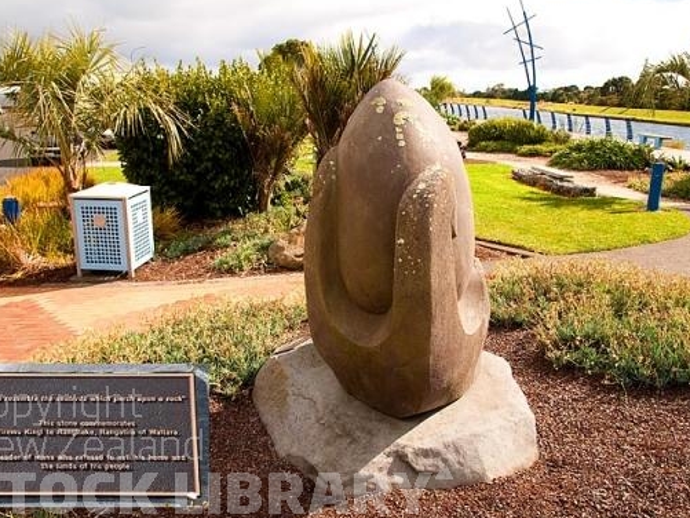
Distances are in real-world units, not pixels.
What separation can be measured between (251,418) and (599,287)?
418cm

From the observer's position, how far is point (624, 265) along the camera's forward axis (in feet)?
27.2

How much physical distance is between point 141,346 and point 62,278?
15.2 ft

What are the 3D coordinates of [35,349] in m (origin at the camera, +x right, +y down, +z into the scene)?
(-3.15, 0.92, 7.03)

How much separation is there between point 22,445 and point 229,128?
923 centimetres

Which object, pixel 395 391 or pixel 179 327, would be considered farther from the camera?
pixel 179 327

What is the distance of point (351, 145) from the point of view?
4.34 meters

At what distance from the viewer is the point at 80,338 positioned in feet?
22.3

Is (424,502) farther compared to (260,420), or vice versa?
(260,420)

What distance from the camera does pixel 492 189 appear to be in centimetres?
1720

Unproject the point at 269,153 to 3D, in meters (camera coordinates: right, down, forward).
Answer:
(-1.40, -1.95, 12.68)

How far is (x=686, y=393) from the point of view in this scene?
209 inches

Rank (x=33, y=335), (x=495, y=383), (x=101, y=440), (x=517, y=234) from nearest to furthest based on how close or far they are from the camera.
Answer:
(x=101, y=440)
(x=495, y=383)
(x=33, y=335)
(x=517, y=234)

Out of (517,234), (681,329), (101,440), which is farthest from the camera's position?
(517,234)

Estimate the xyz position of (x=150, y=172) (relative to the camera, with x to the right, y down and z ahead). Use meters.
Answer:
(-3.54, -1.57, 12.55)

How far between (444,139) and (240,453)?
250 cm

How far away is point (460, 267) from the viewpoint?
4.43 m

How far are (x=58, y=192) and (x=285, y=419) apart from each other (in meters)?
11.0

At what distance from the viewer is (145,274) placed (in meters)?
10.2

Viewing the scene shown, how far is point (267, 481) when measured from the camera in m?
4.35

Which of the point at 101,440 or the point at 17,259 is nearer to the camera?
the point at 101,440

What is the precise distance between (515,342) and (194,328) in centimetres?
304

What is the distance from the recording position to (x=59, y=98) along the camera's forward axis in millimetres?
10627
